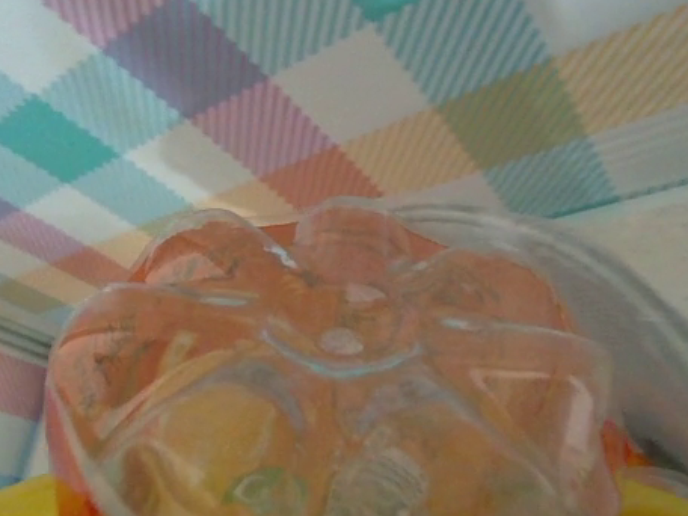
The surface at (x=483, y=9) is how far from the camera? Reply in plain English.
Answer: Around 0.37 meters.
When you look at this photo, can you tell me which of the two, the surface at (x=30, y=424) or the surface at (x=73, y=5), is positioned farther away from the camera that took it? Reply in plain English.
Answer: That would be the surface at (x=30, y=424).
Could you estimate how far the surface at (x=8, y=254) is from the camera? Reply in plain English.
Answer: The camera is 0.70 meters from the surface at (x=8, y=254).
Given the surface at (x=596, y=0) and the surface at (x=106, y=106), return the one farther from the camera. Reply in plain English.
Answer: It's the surface at (x=106, y=106).
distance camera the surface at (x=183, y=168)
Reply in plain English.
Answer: Approximately 0.53 meters.
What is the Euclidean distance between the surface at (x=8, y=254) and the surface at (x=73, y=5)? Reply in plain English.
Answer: That's roughly 0.43 meters.
